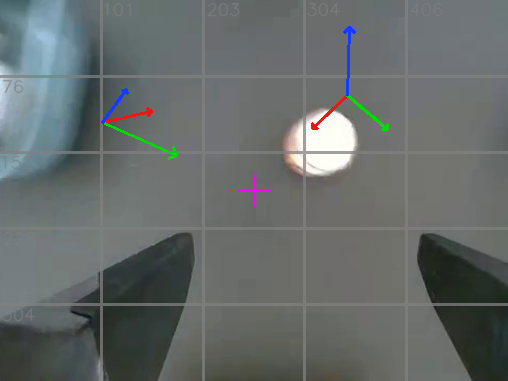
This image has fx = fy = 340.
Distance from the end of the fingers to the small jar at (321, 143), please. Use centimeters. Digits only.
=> 12.0
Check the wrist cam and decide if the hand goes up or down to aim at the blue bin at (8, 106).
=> up
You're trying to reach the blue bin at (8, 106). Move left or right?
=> left
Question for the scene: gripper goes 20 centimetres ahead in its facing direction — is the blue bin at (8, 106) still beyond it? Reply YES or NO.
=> NO
